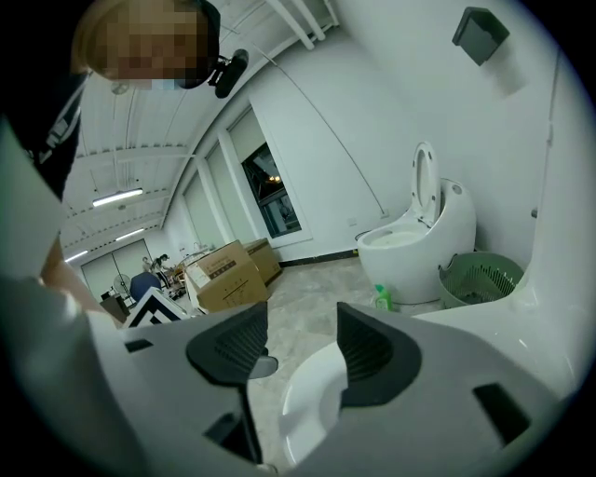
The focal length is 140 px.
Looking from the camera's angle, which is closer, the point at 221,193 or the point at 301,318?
the point at 301,318

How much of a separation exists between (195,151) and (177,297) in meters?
3.475

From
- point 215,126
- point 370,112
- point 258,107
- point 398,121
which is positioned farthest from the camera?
point 215,126

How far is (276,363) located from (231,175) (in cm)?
251.0

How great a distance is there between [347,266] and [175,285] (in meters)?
4.662

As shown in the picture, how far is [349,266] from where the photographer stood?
1385mm

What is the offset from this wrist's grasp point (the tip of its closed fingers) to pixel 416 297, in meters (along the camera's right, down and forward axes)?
(0.646, 0.282, 0.483)

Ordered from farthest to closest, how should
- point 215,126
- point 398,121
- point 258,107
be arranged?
point 215,126
point 258,107
point 398,121

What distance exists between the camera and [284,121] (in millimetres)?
1416

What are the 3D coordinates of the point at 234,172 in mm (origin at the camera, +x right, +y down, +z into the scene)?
(-1043, -1022, 2063)

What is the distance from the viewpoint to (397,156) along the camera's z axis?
1039mm

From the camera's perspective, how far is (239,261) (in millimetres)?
1219

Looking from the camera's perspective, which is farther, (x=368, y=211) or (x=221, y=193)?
(x=221, y=193)

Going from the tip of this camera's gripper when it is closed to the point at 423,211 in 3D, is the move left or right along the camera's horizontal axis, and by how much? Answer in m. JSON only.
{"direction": "right", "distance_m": 0.707}

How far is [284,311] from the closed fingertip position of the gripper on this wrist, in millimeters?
1153

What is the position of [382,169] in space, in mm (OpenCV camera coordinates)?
(798, -633, 1148)

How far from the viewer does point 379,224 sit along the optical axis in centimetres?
132.9

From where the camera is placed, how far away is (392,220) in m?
1.252

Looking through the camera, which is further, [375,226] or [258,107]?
[258,107]

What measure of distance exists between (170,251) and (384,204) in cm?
764.6

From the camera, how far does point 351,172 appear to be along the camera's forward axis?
1.298 m

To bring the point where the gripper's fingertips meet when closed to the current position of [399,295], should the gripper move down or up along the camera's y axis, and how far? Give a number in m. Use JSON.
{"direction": "down", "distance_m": 0.279}

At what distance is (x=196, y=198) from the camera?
3107 mm

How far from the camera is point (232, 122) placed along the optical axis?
1928 mm

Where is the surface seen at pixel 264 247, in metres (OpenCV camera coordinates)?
(-0.445, 0.153, 1.789)

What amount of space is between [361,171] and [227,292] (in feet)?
5.414

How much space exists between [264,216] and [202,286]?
1.594 meters
